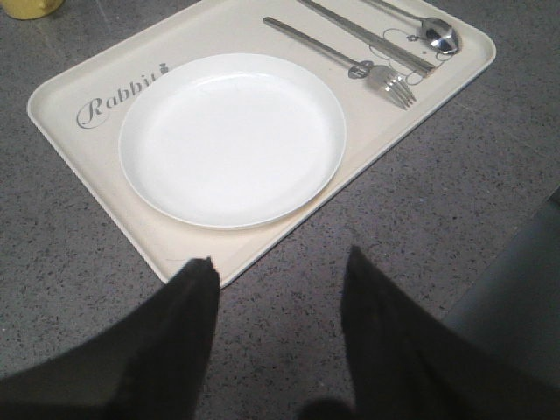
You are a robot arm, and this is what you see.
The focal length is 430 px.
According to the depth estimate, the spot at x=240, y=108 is 39 centimetres from the camera.
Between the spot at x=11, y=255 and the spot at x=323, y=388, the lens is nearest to the spot at x=323, y=388.
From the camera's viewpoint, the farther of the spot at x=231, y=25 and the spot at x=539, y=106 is the spot at x=231, y=25.
